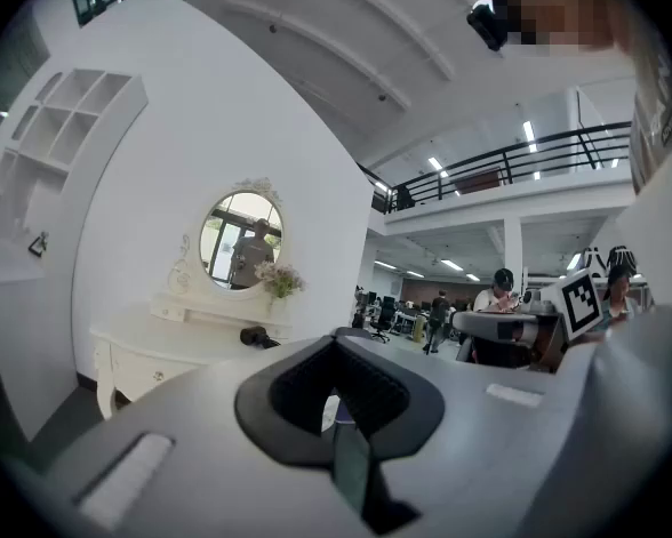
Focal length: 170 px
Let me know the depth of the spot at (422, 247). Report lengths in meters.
The depth is 4.424 meters.
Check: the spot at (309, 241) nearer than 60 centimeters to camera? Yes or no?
no
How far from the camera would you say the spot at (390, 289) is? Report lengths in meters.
5.376 meters or so.
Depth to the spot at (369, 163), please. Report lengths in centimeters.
The depth is 477.9 centimeters.
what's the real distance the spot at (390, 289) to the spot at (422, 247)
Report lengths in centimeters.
They're about 168.7 centimeters apart.
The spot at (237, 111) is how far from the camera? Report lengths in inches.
The camera is 28.9 inches from the spot at (237, 111).
